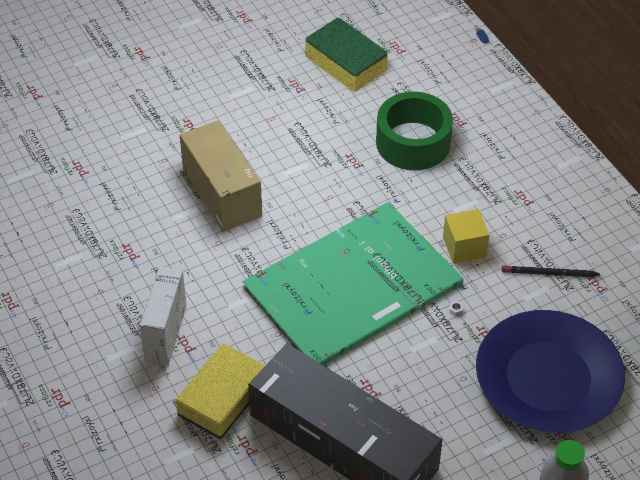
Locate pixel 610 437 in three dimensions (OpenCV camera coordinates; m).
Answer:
(0.337, 0.229, 1.736)

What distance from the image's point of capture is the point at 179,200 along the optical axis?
1967 mm

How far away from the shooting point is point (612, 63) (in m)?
3.046

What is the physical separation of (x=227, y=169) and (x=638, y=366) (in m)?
0.567

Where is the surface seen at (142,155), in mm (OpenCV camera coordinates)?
(-239, -114, 2019)

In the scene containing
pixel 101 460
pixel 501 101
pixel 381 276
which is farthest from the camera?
pixel 501 101

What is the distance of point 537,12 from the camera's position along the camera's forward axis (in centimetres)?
314.4

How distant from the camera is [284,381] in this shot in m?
1.705

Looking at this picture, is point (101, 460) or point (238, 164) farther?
point (238, 164)

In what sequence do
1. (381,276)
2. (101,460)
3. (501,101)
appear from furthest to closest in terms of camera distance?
(501,101), (381,276), (101,460)

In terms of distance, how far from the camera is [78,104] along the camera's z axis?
6.824 ft

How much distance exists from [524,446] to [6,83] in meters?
0.901

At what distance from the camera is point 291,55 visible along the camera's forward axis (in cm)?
214.4

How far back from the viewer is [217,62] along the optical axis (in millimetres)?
2134

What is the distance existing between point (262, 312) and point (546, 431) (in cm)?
37.9

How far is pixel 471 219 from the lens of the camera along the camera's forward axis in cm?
188.9

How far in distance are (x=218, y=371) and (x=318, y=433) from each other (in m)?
0.156

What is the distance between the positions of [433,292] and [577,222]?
0.231 meters

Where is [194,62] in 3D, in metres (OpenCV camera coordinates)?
(-0.179, -0.253, 2.134)

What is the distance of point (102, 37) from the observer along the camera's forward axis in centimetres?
216.7

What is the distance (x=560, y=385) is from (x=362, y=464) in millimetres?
279

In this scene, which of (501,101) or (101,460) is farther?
(501,101)
